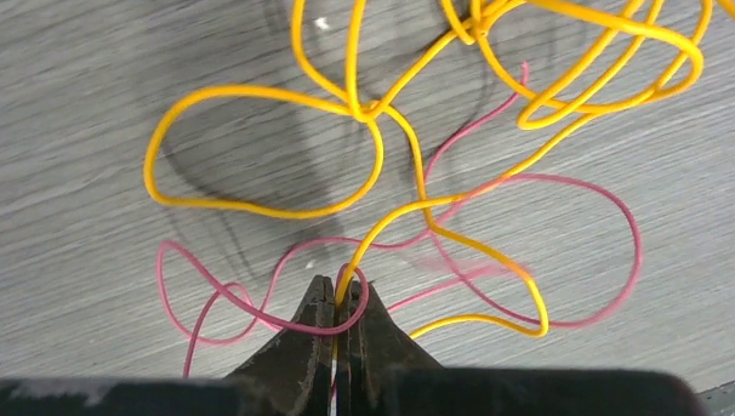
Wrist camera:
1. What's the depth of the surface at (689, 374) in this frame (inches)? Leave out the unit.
11.5
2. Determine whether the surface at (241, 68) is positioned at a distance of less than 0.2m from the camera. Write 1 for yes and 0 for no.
1
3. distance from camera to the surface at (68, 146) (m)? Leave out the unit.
0.114
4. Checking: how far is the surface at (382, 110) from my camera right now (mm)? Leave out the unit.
128
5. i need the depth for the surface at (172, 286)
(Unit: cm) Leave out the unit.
14.9
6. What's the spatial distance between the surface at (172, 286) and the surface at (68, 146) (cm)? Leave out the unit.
5.2
